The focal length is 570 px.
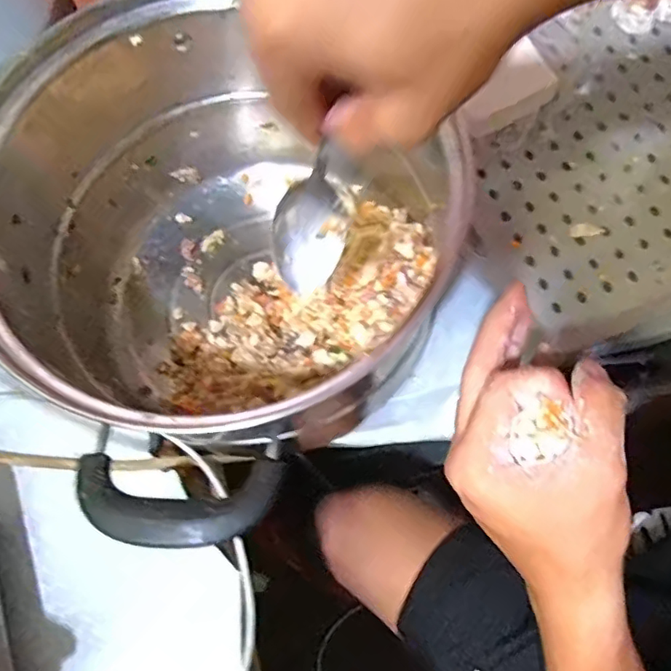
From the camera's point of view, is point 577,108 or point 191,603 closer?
point 191,603

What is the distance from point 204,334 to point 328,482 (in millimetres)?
305

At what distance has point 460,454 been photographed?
24.6 centimetres

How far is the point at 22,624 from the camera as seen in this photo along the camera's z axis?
1.165 ft

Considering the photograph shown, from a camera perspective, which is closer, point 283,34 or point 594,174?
point 283,34

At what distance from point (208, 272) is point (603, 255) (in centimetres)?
29.4

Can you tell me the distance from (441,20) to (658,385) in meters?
0.331

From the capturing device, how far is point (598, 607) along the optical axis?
0.744 feet

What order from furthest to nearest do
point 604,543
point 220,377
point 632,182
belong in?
point 632,182, point 220,377, point 604,543

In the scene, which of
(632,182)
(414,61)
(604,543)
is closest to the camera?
(414,61)

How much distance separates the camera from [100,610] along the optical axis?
1.246 ft

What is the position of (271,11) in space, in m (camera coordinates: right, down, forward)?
(-0.018, -0.096, 0.186)

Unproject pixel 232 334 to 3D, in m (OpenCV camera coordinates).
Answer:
(-0.074, 0.001, 0.425)

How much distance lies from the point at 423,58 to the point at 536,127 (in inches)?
12.36

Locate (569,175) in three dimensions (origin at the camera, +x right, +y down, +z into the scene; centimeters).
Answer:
(18.1, -12.2, 44.1)

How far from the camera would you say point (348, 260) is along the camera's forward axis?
41.6 cm

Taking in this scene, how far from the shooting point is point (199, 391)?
0.403 m

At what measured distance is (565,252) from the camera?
41.8cm

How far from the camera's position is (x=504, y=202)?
440mm

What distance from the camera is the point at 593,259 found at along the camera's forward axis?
16.24 inches

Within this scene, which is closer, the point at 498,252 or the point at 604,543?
the point at 604,543

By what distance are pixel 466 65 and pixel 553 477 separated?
0.160 meters

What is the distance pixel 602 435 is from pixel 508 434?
40mm
